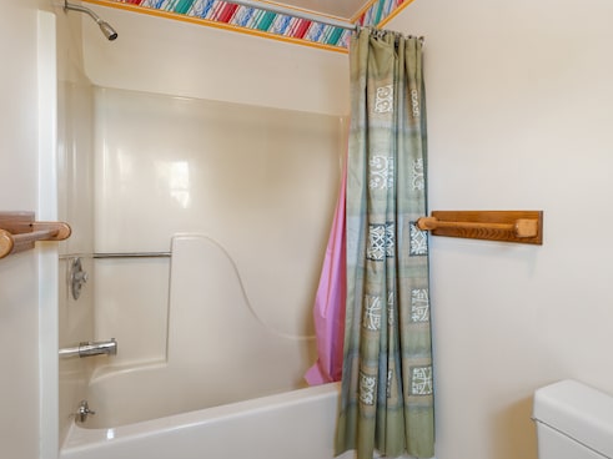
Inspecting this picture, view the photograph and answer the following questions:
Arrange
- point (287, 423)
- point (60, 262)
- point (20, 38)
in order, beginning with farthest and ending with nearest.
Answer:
point (287, 423)
point (60, 262)
point (20, 38)

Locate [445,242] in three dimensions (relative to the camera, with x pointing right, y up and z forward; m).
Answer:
(0.58, -0.05, 1.28)

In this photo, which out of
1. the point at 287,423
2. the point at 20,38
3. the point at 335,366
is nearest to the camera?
the point at 20,38

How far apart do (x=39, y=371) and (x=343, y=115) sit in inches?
72.9

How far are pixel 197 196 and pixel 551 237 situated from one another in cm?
159

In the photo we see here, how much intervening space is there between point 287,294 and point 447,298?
3.20 ft

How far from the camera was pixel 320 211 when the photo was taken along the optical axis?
2.02 metres

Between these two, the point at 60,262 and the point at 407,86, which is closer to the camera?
the point at 60,262

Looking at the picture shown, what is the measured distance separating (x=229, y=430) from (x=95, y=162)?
138 cm

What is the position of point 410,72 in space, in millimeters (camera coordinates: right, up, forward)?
(434, 652, 1281)

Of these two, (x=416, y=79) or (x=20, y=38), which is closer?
(x=20, y=38)

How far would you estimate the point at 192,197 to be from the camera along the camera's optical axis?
1.76 m

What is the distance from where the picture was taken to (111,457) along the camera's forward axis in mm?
1049

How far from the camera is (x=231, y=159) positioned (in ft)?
5.98

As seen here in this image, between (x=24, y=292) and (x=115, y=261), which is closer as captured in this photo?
(x=24, y=292)

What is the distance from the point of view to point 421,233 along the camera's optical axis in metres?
1.29

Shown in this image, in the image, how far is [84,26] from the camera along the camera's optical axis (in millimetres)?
1523

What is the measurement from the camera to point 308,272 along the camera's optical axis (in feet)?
6.55

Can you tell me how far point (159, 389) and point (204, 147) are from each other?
1.28 meters

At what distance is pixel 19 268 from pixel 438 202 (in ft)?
4.56

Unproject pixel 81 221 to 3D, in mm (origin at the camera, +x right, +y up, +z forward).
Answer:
(-961, 37, 1391)

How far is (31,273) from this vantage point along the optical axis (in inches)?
36.0

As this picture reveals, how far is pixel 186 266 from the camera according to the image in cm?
171
